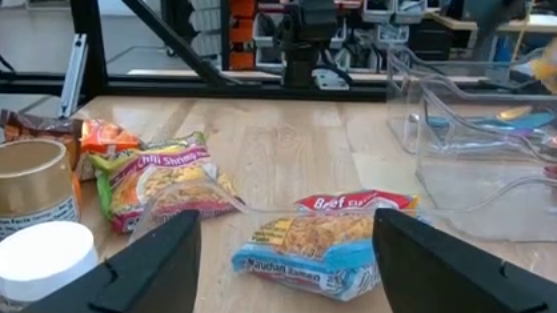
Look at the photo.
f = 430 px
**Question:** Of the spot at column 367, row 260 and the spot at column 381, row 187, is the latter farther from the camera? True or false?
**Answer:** true

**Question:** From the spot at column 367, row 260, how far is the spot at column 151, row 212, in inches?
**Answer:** about 7.2 inches

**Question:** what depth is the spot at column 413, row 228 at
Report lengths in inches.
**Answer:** about 3.7 inches

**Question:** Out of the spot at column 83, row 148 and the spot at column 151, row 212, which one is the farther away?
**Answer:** the spot at column 83, row 148

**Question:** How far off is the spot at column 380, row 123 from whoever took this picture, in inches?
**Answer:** about 26.2 inches

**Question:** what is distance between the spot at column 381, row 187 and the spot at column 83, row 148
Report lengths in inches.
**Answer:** about 12.6 inches

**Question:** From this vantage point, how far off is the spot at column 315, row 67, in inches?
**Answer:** about 30.0 inches

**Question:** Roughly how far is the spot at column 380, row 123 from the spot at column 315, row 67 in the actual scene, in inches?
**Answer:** about 6.7 inches

